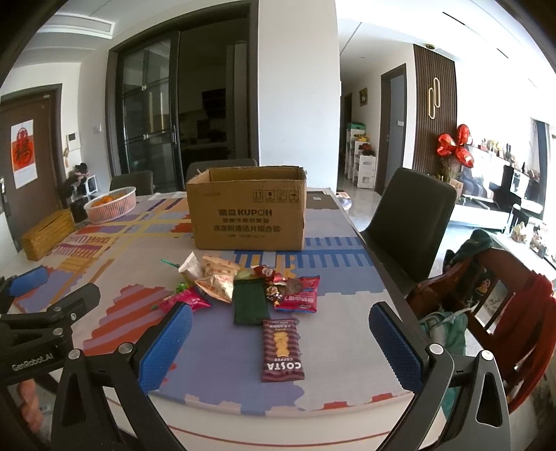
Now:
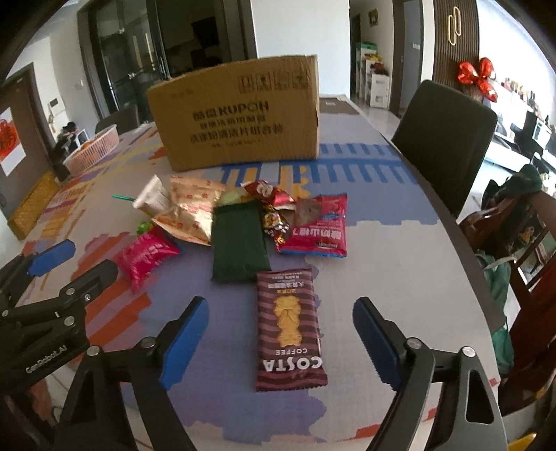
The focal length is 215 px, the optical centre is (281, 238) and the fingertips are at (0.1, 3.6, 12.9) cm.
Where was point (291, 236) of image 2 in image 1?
[283, 301]
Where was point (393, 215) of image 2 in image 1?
[351, 288]
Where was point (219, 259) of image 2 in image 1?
[237, 312]
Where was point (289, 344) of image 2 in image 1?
[282, 355]
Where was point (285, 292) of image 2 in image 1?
[279, 330]
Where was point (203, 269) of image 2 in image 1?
[227, 317]
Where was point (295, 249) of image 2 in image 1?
[286, 308]
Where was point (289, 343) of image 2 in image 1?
[282, 355]
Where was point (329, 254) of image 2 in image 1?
[306, 311]
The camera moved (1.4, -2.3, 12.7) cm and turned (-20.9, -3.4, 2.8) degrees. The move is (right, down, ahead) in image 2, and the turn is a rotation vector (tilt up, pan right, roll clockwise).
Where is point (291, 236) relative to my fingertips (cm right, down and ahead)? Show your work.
Match in image 1: (283, 301)
Lens distortion: too large to triangulate
Depth by eye ≈ 18.8 cm
Right of the camera = (x - centre x) × depth / focal length = (291 - 281) × 18.8 / 215 = 0.9 cm
Down from the camera = (y - centre y) × depth / focal length = (236 - 238) × 18.8 / 215 = -0.2 cm
Offset = (right, down, depth) - fingertips = (0.9, -0.2, 18.8) - (0.1, 3.6, 12.9) = (0.8, -3.8, 5.9) cm
Between the fingers? no
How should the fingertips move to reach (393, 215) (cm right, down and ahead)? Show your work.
Match in image 1: (351, 288)
Lens distortion: too large to triangulate
Depth by eye ≈ 21.2 cm
Right of the camera ≈ 12.4 cm
Down from the camera ≈ -2.5 cm
Offset = (right, down, depth) - fingertips = (12.4, -2.5, 21.2) - (0.1, 3.6, 12.9) = (12.3, -6.1, 8.3) cm
Between the fingers? no
